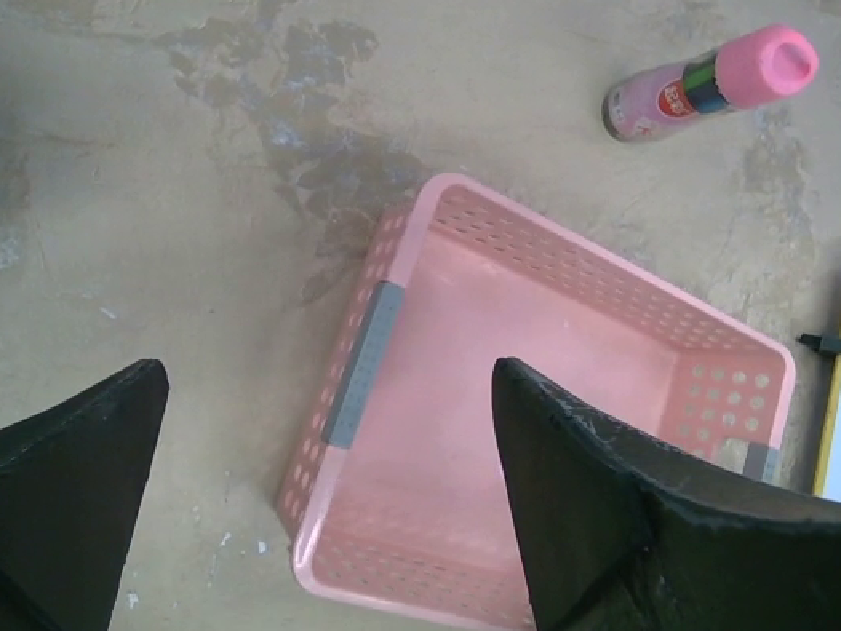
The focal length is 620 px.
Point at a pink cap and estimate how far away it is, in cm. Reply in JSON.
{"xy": [771, 63], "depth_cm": 34.4}
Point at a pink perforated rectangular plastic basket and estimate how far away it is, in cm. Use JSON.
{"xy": [394, 508], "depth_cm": 38.4}
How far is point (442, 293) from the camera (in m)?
0.400
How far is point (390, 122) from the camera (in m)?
0.390
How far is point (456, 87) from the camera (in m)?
0.409
